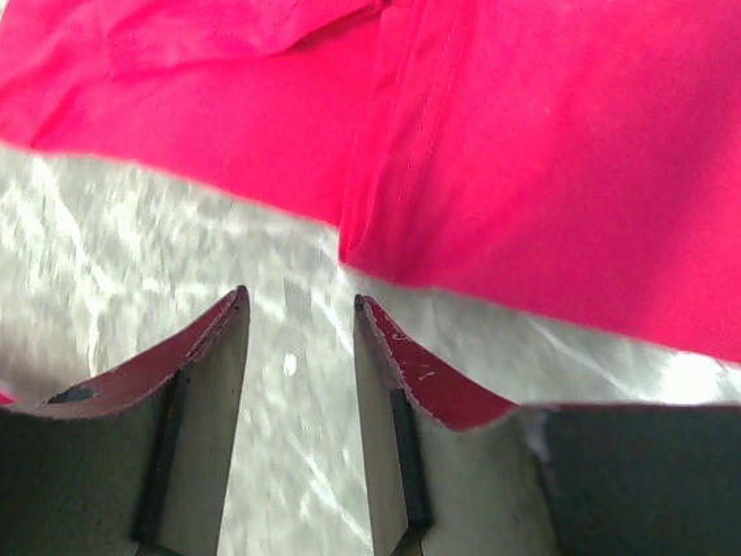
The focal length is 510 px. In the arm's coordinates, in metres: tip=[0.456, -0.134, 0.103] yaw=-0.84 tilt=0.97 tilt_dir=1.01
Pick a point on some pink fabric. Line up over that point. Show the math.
Pink fabric: pixel (503, 105)
Where the gripper would land: (378, 292)
Gap right in the image ~ 0.052 m
Gap up in the image ~ 0.076 m
Image right, in the arm's axes = (cos(yaw), sin(yaw)) = (cos(-0.84), sin(-0.84)) = (0.667, -0.745)
Image up, in the arm's axes = (-sin(yaw), cos(yaw)) = (0.745, 0.667)
Move = gap right * image right + gap up * image up = 0.052 * (0.667, -0.745) + 0.076 * (0.745, 0.667) = (0.091, 0.012) m
Goal = tip + move = (0.456, -0.134) + (0.091, 0.012) = (0.547, -0.122) m
Length of the move = sqrt(0.091**2 + 0.012**2) = 0.092 m
Lined up before moving (within 0.02 m)? 0.092 >= 0.02, so no
